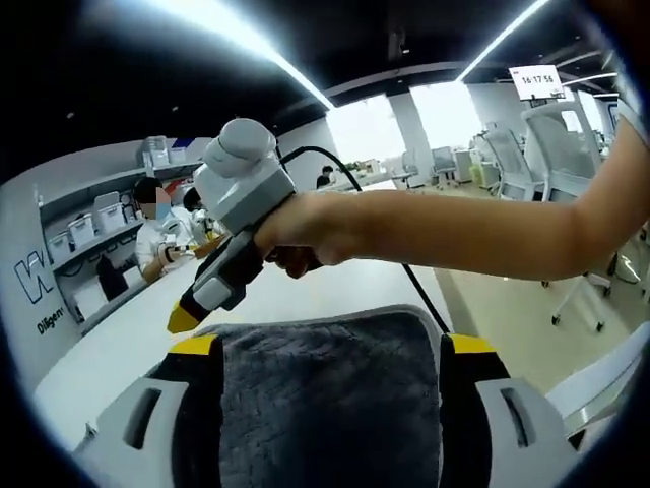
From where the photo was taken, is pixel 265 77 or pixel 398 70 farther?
pixel 398 70

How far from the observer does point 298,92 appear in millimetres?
3578

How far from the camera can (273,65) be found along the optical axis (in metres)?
2.35

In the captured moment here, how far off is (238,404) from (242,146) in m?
0.20

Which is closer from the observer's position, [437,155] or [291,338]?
[291,338]

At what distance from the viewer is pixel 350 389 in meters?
0.13

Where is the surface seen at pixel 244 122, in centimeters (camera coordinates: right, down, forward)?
(-6.5, -9.3, 13.6)

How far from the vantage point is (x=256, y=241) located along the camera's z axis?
0.17 m

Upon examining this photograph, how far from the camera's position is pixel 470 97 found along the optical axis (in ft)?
11.71

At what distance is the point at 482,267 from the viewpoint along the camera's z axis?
0.12 m

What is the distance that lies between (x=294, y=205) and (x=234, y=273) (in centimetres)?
7.6

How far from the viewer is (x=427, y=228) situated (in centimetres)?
12.6

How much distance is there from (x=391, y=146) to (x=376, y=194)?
527.6cm

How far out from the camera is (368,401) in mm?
114

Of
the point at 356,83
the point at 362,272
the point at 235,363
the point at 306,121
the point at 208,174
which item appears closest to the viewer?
the point at 208,174

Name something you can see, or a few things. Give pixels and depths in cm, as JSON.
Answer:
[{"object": "dark grey towel", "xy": [325, 407], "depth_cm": 11.8}, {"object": "white table", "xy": [345, 295], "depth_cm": 26.4}]

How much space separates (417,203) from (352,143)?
540.9 centimetres

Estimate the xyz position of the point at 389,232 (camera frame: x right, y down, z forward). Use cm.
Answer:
(3.9, -0.8, 13.3)
